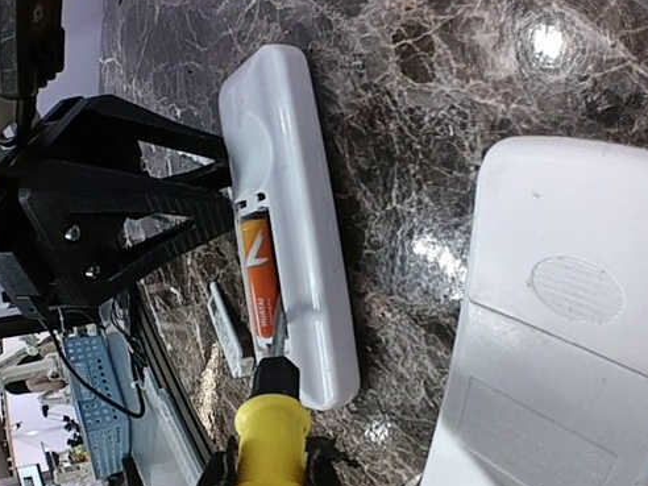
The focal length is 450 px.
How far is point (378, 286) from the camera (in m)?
0.139
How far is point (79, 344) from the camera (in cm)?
78.1
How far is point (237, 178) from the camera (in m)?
0.173
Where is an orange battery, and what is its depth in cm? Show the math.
Position in the image: (264, 287)
Endpoints: (254, 214), (269, 337)
Apparent size = sqrt((269 - 254)^2 + (337 - 214)^2) = 124 px
Real size ≈ 4.4 cm
Depth = focal length * real size / apparent size = 450 * 4.4 / 124 = 16.0 cm
